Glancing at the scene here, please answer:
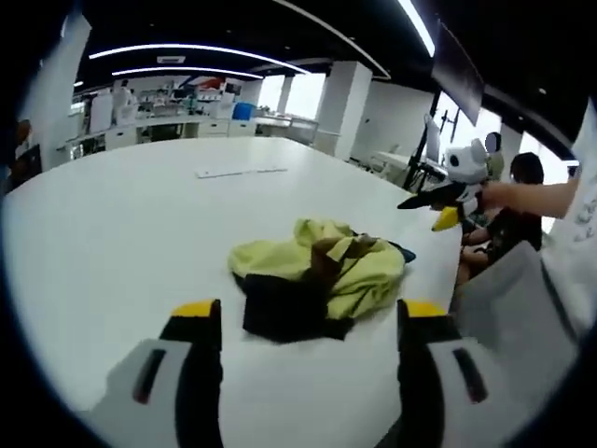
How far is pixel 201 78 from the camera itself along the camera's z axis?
15.376ft

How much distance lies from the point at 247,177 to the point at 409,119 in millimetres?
5216

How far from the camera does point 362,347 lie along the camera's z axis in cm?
17.2

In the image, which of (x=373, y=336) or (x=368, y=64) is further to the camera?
(x=368, y=64)

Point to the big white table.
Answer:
(112, 225)

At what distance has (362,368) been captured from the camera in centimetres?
15.0

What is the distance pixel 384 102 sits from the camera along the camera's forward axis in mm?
4426

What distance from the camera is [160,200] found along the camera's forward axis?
1.042ft

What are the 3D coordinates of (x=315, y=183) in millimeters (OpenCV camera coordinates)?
(24, -104, 578)

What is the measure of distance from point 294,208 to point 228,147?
21.59 inches

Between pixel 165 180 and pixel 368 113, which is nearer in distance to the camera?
pixel 165 180

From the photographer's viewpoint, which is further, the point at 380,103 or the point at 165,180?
the point at 380,103

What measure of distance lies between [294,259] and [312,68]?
21.566ft

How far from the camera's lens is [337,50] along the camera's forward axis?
330.5cm

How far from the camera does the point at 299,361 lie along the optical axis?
0.490ft

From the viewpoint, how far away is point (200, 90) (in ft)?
14.913

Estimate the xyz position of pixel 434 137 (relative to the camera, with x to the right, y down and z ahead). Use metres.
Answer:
(0.678, -0.432, 0.830)

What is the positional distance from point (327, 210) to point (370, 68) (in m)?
5.346
